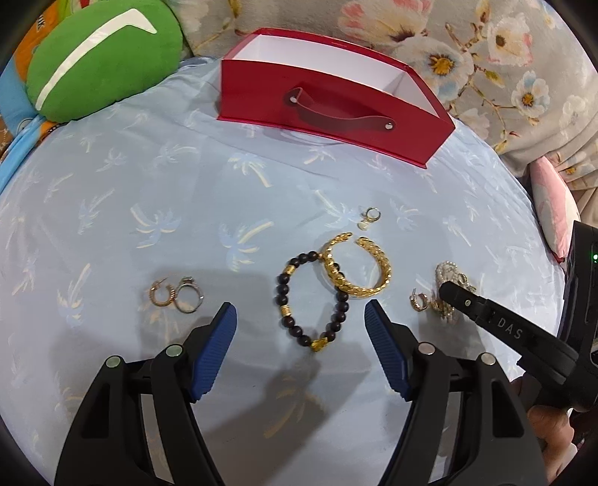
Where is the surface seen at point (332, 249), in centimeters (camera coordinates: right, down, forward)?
(2.7, 0.6, 18.9)

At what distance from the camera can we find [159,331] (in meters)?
0.122

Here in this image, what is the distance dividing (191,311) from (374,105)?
29.2 centimetres

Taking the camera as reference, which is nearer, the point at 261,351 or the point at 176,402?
the point at 176,402

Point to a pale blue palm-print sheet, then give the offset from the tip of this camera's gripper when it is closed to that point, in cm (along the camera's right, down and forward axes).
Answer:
(149, 224), offset (-12.4, -5.0, 3.1)

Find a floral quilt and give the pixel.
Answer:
[486,56]

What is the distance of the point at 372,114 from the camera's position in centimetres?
25.3

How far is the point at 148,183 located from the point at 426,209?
0.316m

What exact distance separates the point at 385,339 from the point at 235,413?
0.100 m

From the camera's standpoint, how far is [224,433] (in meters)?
0.097

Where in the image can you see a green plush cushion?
[100,63]

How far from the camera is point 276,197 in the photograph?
0.682ft

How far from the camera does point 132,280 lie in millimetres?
134

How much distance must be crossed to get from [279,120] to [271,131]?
2.3 cm

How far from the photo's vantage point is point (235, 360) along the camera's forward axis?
0.412 feet

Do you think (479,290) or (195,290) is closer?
(195,290)

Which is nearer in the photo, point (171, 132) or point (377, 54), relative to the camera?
point (171, 132)

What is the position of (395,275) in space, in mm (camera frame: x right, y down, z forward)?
(86, 29, 190)

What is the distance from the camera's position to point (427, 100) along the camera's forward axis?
30.5cm

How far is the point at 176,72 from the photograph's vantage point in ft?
1.094
